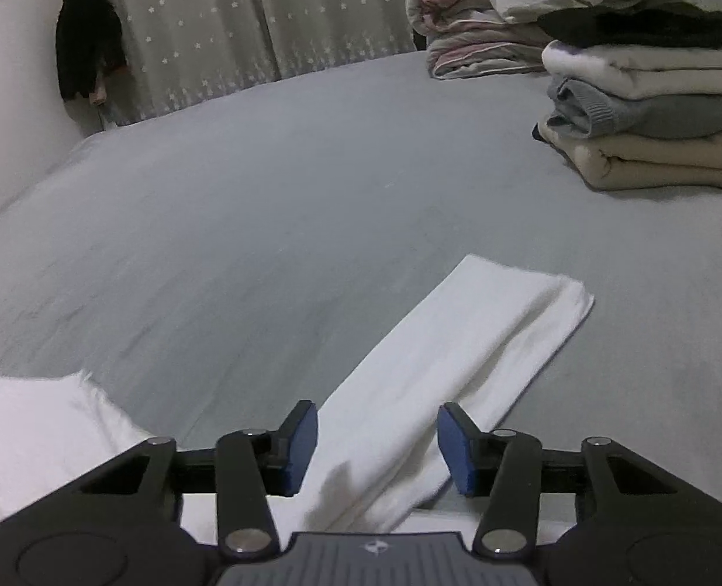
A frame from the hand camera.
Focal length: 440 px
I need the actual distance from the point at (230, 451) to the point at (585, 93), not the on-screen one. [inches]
14.6 inches
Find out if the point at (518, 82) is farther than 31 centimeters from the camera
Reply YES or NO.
YES
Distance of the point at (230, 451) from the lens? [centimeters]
8.7 centimeters
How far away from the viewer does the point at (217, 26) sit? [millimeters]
2042 millimeters
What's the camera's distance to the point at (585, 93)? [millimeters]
306 millimeters
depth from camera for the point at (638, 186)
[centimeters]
32.5 centimeters
